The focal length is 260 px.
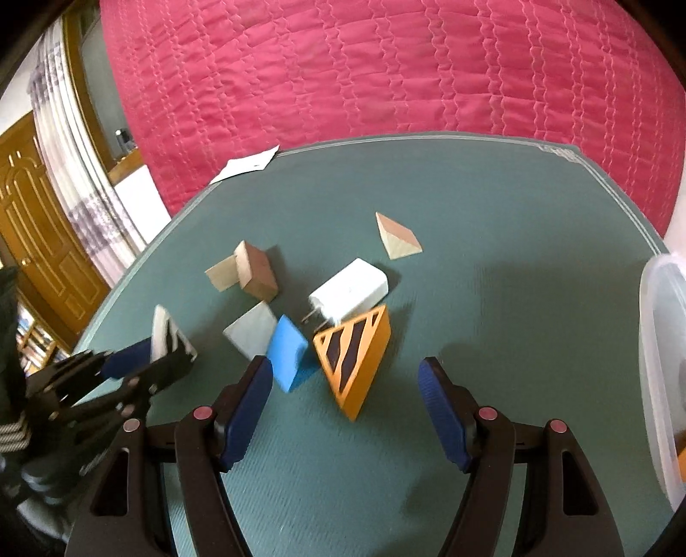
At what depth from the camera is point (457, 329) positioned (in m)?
0.151

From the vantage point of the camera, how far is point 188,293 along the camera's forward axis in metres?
0.242

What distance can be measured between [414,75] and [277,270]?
0.457 metres

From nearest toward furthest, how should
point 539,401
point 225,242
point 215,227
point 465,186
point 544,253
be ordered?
1. point 539,401
2. point 544,253
3. point 465,186
4. point 225,242
5. point 215,227

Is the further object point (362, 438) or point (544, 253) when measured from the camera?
point (544, 253)

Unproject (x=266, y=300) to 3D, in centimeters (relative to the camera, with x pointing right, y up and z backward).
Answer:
(-6.0, -0.8, -20.1)

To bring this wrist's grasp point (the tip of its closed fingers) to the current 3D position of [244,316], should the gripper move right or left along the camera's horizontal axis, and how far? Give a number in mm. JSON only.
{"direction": "left", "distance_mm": 57}

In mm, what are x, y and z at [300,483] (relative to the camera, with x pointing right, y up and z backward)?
(-22, -100, -109)

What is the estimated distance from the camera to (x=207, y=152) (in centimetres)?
58.1

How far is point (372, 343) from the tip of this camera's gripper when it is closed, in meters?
0.017

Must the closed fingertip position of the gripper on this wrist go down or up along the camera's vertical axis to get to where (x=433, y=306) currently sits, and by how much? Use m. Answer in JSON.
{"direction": "up", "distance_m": 0.026}

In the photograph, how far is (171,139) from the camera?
56.6 centimetres

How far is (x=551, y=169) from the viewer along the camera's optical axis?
26.2cm

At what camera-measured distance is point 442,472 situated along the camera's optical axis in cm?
9.9

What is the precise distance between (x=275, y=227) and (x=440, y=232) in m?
0.175

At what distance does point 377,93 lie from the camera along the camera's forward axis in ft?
1.350

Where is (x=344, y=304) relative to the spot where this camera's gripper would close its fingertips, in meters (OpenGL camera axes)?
(-0.001, 0.028, -0.028)

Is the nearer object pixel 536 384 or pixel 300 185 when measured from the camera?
pixel 536 384

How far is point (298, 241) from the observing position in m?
0.252

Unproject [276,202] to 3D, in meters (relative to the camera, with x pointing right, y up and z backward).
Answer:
(-0.088, 0.115, -0.328)

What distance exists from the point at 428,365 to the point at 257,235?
0.787 feet

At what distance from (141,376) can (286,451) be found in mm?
95

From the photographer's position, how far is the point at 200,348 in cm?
18.8

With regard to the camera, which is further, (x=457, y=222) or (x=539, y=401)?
(x=457, y=222)

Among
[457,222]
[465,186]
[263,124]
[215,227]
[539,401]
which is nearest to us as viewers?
[539,401]

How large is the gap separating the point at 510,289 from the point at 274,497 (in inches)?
7.70

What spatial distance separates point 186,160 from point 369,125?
535mm
